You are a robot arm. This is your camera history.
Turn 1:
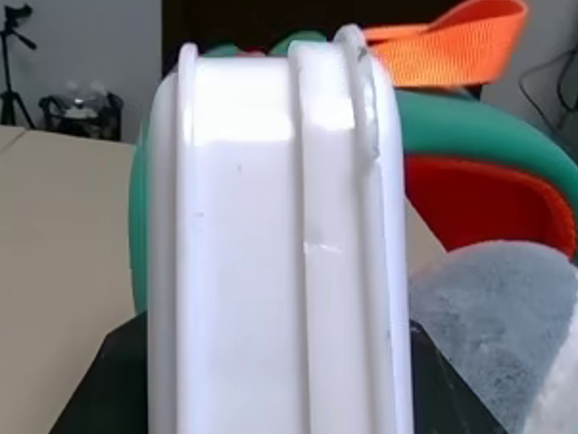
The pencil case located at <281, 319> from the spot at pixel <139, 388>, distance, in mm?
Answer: approx. 23 millimeters
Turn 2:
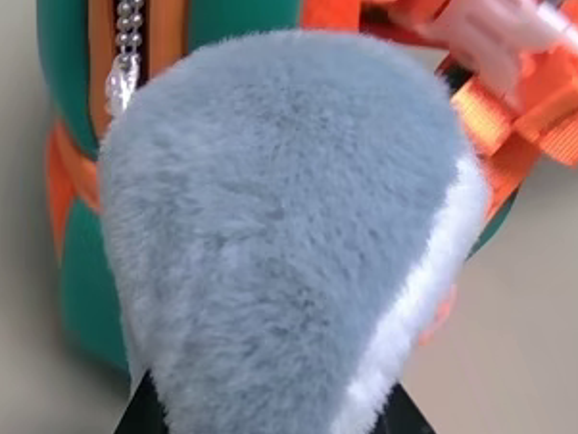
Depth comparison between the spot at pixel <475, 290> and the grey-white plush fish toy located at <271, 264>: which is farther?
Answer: the spot at pixel <475, 290>
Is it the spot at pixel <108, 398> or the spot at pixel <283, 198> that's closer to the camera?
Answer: the spot at pixel <283, 198>
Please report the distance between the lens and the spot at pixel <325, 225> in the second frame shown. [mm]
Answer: approx. 90 millimeters
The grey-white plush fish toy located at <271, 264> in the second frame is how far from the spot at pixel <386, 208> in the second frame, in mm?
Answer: approx. 15 millimeters
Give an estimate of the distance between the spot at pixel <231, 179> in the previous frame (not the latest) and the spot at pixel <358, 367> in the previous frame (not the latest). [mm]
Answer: approx. 26 millimeters
